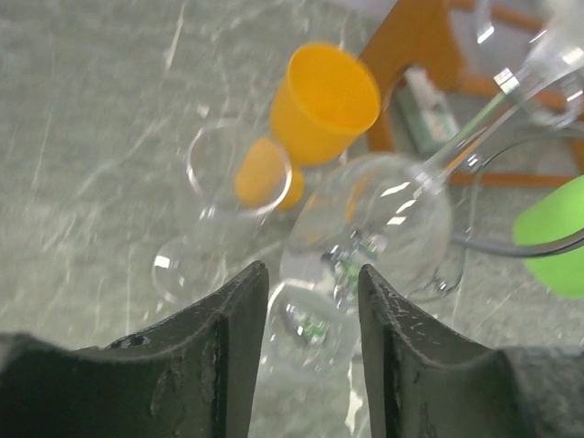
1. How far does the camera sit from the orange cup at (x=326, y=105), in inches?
approx. 15 inches
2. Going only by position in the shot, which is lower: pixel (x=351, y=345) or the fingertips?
pixel (x=351, y=345)
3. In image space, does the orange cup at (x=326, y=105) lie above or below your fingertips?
above
